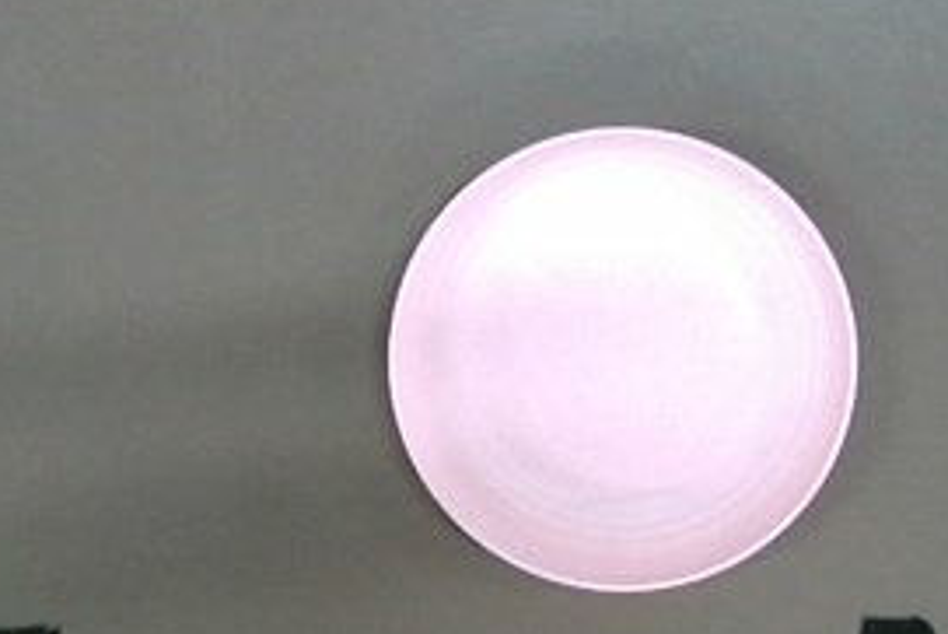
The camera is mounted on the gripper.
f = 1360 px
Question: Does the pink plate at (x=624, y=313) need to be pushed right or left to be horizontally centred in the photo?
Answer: Left

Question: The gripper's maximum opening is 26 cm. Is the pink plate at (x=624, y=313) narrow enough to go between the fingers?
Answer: Yes

